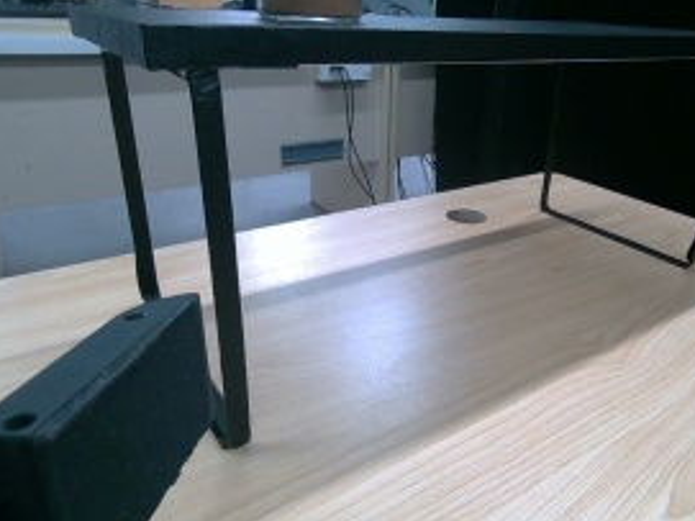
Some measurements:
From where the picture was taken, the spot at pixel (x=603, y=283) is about 0.61 m away.
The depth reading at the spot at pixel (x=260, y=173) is 1.87 m.
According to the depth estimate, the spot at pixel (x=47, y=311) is 0.55 m from the camera.
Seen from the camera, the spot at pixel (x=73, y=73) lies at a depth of 1.48 m.
